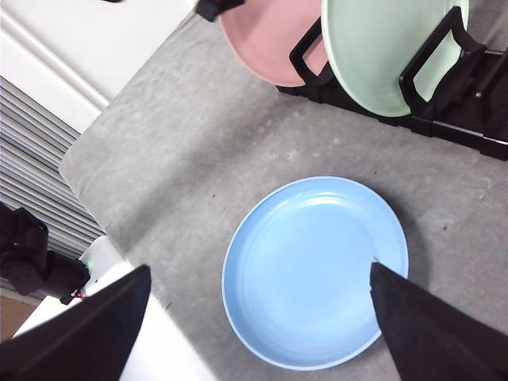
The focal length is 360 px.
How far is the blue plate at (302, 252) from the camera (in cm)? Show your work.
Actual size ~ 19.6 cm
Opposite edges: (271, 363), (354, 182)
Apparent size = sqrt((354 - 271)**2 + (363 - 182)**2) = 199 px
Depth = focal length * actual size / apparent size = 360 * 19.6 / 199 = 35.5 cm
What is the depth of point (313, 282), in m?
0.364
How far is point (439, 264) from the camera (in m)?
0.323
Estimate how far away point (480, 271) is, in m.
0.305
